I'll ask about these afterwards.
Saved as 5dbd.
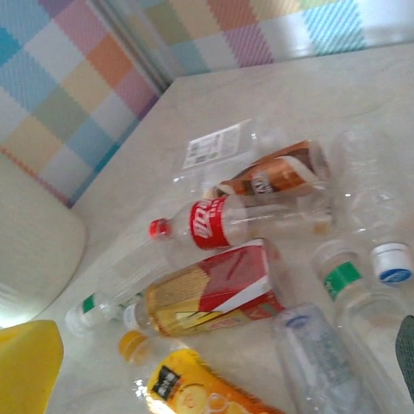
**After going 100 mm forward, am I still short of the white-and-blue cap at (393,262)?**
yes

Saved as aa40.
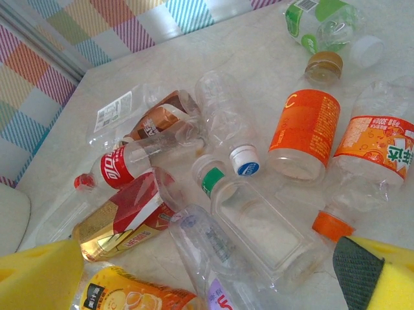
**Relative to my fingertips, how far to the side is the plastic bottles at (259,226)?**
right by 46 mm

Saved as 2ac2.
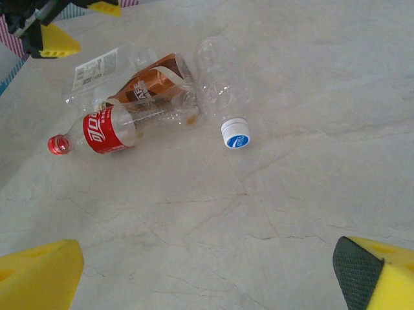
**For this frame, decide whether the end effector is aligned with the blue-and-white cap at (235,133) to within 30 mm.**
no

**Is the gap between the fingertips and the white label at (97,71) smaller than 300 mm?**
no

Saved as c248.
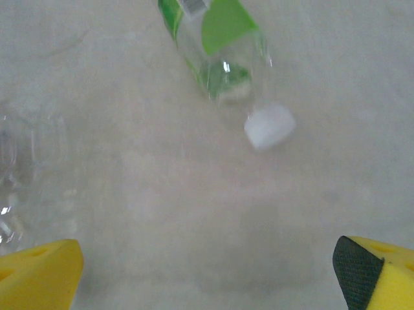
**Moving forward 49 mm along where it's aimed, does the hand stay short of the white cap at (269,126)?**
yes

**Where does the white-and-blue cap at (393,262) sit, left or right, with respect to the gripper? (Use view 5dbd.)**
right

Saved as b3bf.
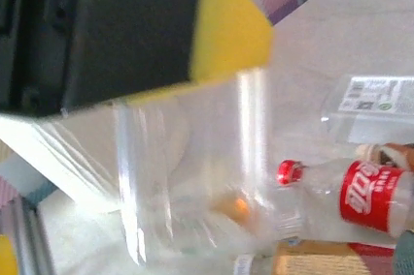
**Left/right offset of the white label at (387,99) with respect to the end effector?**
right by 207 mm

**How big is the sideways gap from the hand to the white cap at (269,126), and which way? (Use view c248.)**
right by 41 mm

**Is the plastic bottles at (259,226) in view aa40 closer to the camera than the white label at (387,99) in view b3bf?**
yes

